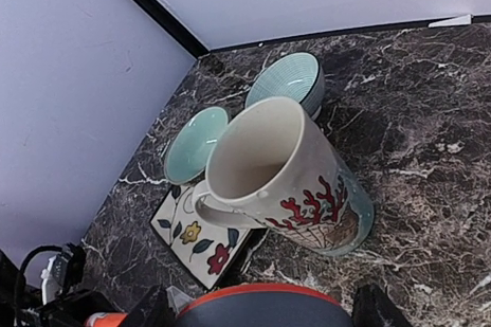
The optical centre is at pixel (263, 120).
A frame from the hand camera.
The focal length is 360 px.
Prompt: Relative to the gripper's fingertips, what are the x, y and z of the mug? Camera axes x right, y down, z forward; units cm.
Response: (0.3, -1.5, 22.6)

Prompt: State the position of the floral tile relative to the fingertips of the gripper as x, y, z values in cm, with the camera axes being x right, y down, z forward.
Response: (-7.1, 10.4, 33.3)

